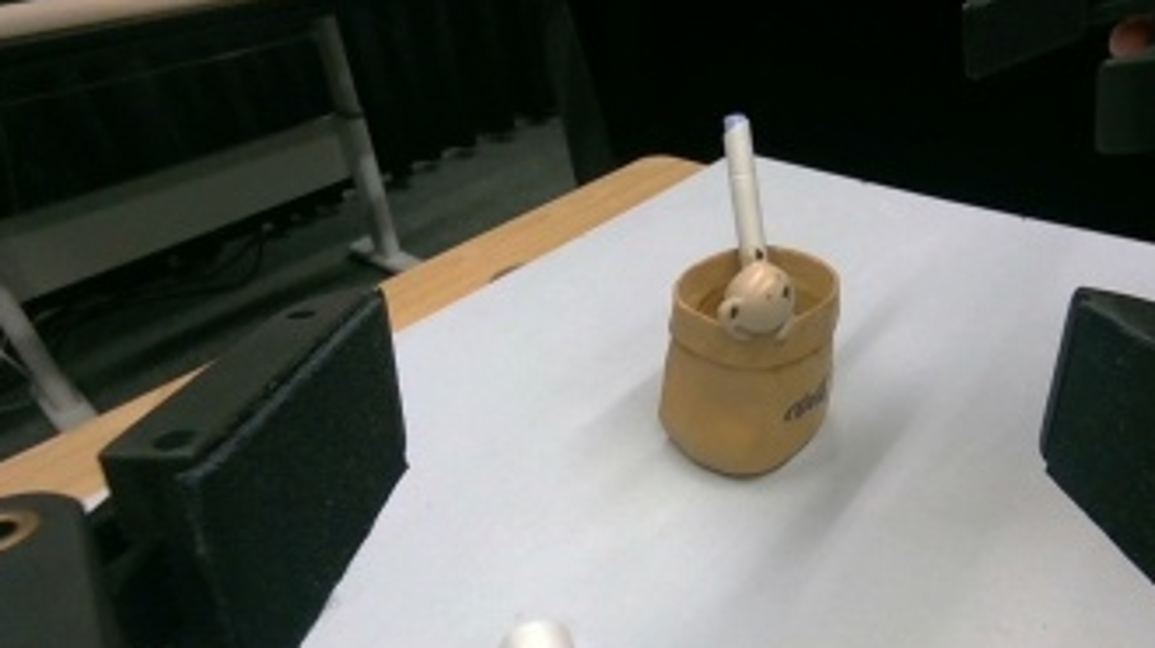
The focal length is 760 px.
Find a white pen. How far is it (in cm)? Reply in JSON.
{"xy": [736, 127], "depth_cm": 35.3}
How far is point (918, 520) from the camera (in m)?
0.319
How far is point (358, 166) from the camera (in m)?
1.794
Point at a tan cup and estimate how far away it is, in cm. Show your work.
Pixel: (743, 404)
Edge pixels: (670, 350), (830, 370)
Size in pixels = √((830 − 670)² + (370 − 350)²) = 161 px
Physical size ≈ 7.1 cm
Distance = focal length × physical size ÷ size in pixels = 760 × 7.1 ÷ 161 = 33.5 cm
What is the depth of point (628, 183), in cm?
68.3
